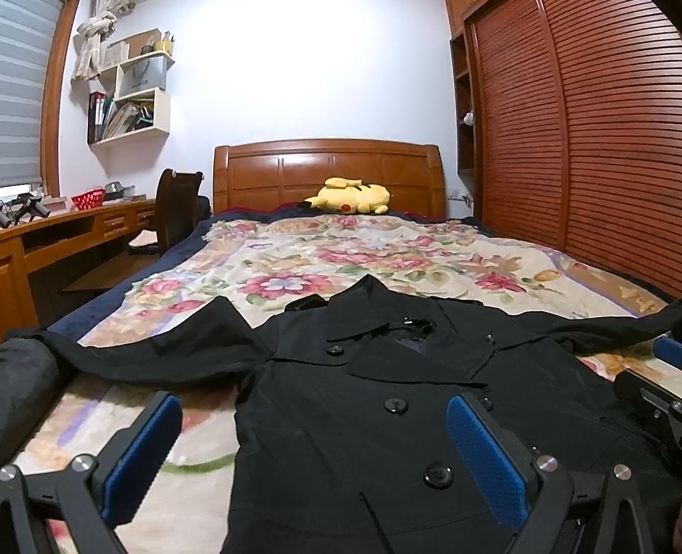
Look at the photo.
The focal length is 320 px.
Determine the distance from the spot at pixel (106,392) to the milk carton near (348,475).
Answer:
not in the image
Between the black coat near (370,414) and the spot at pixel (261,244), which is at greater depth?
Answer:
the spot at pixel (261,244)
